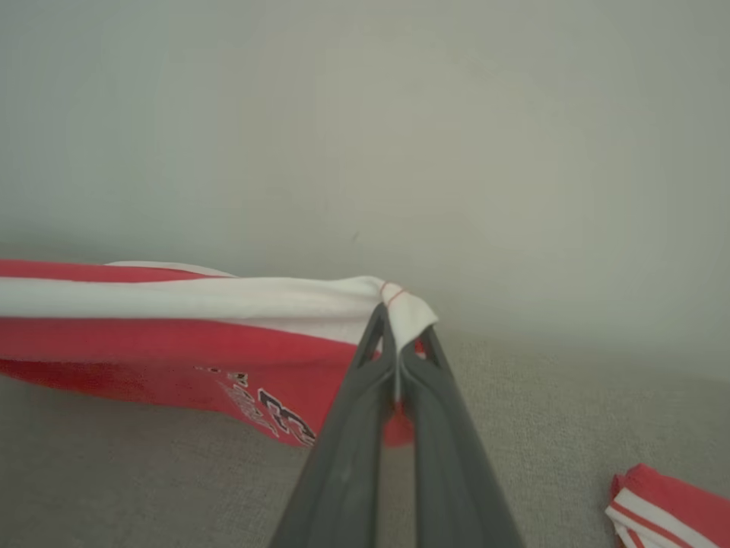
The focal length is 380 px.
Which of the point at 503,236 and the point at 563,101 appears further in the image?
the point at 503,236

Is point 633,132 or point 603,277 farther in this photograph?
point 603,277

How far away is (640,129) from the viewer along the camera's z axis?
0.303 metres

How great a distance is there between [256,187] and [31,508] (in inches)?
13.06

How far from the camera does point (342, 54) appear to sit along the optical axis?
349 millimetres

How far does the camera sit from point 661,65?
27.9cm

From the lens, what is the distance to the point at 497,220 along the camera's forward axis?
0.380 m

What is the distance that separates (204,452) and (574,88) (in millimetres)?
394

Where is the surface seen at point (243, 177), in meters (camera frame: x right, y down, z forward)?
(-0.132, -0.106, 0.438)

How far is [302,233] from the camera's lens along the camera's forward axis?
45.4 centimetres

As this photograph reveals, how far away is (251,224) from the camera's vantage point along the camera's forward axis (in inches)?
18.38

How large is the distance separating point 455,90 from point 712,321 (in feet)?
1.243

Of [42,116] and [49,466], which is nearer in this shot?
[49,466]

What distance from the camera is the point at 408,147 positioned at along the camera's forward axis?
14.60 inches

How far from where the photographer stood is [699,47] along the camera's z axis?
0.266 m

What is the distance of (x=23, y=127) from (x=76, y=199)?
93 mm

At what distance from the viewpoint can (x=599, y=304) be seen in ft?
1.283

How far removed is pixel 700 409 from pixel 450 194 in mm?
297

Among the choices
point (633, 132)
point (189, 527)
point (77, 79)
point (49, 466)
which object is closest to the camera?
point (189, 527)

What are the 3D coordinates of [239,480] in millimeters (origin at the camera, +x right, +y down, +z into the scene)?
(-72, 119, 213)

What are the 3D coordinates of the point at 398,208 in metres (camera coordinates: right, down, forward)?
(0.038, -0.070, 0.406)

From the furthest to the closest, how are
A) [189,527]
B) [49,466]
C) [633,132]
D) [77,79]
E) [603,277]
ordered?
[77,79] → [603,277] → [633,132] → [49,466] → [189,527]

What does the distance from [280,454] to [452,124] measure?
310 mm
